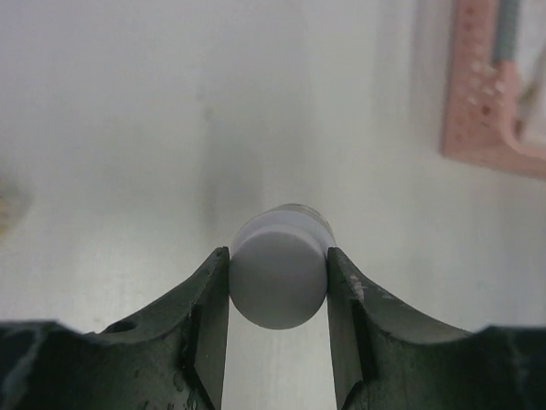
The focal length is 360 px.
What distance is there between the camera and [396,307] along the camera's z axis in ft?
0.273

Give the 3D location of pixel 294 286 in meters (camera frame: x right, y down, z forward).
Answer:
(0.008, 0.031, 0.133)

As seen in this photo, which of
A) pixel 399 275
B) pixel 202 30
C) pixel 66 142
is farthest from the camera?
pixel 399 275

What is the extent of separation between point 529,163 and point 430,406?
322mm

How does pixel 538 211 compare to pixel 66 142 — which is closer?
pixel 66 142

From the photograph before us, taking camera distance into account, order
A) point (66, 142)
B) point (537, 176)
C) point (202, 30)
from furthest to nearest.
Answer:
point (537, 176), point (202, 30), point (66, 142)

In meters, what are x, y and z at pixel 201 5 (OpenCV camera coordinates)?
(-0.056, -0.156, 0.279)

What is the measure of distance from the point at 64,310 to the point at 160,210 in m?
0.094

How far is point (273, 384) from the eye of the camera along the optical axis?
28.4 cm

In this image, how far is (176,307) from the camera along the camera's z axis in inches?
3.37

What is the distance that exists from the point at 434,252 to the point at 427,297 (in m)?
0.042

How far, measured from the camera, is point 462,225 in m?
0.332

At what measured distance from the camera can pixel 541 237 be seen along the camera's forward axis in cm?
35.6

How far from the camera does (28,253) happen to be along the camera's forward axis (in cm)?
24.5

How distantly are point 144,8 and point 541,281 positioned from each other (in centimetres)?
44.4

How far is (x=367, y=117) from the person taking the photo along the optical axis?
311mm

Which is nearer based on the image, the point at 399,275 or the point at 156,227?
the point at 156,227

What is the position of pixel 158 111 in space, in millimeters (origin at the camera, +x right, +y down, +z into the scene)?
(-85, -70, 269)

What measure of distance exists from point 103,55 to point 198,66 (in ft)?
0.219

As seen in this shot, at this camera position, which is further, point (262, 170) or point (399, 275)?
point (399, 275)

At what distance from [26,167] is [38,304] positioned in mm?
94

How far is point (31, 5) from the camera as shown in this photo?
9.88 inches

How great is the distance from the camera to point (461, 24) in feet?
1.050
